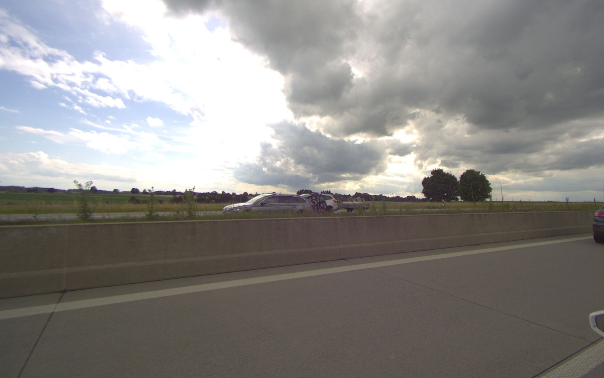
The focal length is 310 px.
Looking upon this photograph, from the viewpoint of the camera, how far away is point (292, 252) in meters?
6.36

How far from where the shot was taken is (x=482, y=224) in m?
9.94

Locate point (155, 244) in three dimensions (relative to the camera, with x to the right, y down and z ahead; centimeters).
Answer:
(-247, 84, 515)

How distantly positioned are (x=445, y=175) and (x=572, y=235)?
166 feet

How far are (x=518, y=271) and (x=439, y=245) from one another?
8.62 feet

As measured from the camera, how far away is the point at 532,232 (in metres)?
11.5

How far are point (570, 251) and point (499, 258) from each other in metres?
2.79

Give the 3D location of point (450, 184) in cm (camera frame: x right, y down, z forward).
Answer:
(2654, -123, 5633)

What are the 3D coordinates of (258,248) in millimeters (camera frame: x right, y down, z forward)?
(-885, 1051, 5976)

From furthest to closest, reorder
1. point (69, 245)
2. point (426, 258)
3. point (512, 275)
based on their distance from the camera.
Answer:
point (426, 258)
point (512, 275)
point (69, 245)

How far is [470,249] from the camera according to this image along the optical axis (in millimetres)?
8081

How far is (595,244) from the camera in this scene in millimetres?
9402

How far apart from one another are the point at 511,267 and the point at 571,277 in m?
0.92

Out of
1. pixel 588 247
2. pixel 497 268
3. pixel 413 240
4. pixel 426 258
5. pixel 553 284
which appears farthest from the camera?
pixel 588 247

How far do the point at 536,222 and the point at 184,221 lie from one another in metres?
12.7

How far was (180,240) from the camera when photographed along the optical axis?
536 cm

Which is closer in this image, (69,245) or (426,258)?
(69,245)

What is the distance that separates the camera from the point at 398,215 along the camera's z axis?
26.6ft

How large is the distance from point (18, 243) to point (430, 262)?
23.3ft

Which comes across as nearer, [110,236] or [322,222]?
[110,236]

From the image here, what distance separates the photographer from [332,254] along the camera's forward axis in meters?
6.80

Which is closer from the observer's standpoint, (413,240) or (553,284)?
(553,284)

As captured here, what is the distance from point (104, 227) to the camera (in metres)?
4.76
